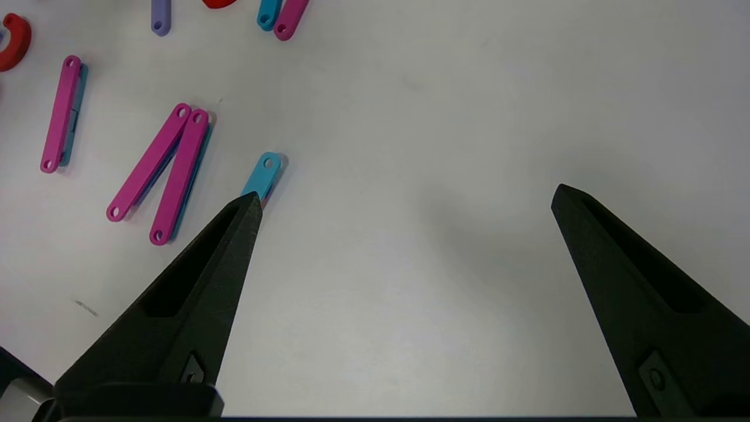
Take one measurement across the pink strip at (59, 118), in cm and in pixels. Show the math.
Actual span ~ 12.8 cm
Edge pixels: (48, 173), (73, 55)
Span in the image = sqrt((73 - 48)**2 + (173 - 55)**2) = 121 px
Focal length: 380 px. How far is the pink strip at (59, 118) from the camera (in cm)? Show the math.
Distance = focal length * actual span / span in the image = 380 * 12.8 / 121 = 40.2 cm
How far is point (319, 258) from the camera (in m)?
0.309
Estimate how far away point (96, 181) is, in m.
0.381
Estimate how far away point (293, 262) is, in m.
0.313
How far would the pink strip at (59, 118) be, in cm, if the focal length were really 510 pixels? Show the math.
Distance = focal length * actual span / span in the image = 510 * 12.8 / 121 = 54.0 cm
